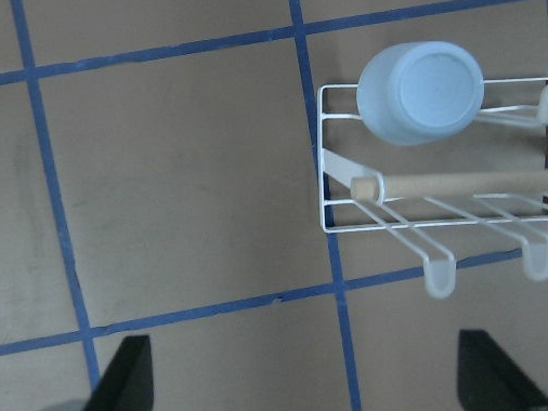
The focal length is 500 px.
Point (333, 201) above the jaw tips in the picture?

Yes.

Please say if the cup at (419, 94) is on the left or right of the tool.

For the cup at (419, 94), it's right.

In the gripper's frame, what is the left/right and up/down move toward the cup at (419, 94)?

The gripper should go 0.080 m right and 0.082 m up.

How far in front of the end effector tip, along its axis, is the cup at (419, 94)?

0.149 m in the pointing direction.

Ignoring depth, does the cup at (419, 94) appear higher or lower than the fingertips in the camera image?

The cup at (419, 94) is higher in the camera image.

